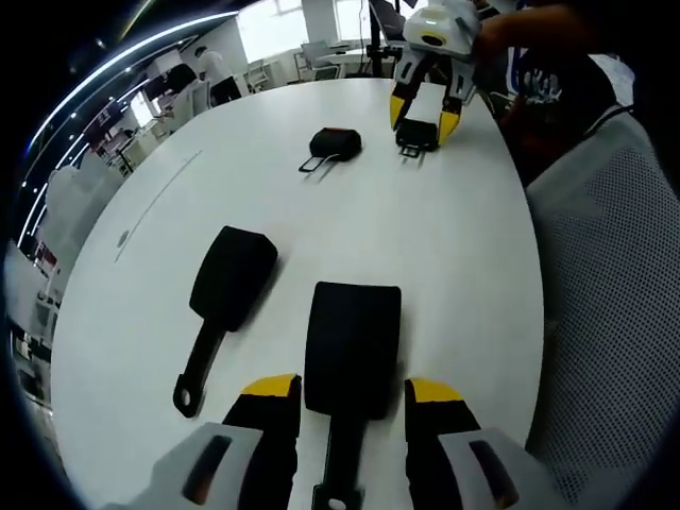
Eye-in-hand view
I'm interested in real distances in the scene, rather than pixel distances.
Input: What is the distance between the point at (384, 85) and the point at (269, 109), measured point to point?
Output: About 27.5cm.
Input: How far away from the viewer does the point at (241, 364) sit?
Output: I'd say 13.6cm.
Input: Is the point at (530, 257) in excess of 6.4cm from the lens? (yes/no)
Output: Yes
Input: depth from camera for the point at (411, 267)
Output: Looks like 16.0cm.
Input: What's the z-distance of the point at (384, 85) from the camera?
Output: Somewhere near 40.4cm.
